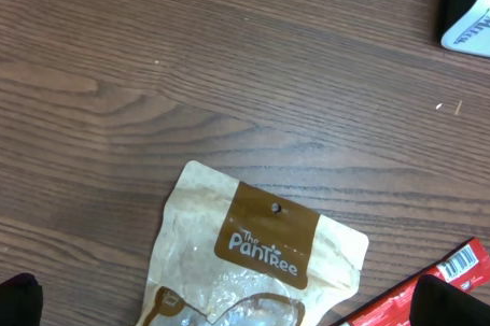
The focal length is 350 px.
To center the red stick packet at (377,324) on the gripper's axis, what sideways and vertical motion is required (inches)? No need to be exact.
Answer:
Right 5 in, down 6 in.
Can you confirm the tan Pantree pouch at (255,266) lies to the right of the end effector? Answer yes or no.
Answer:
Yes.
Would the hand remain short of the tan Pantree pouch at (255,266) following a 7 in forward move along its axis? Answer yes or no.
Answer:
No.
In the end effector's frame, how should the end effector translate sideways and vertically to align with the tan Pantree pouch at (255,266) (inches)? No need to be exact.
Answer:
Right 1 in, down 4 in.
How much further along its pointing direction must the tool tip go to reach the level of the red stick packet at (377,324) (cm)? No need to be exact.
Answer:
12 cm.
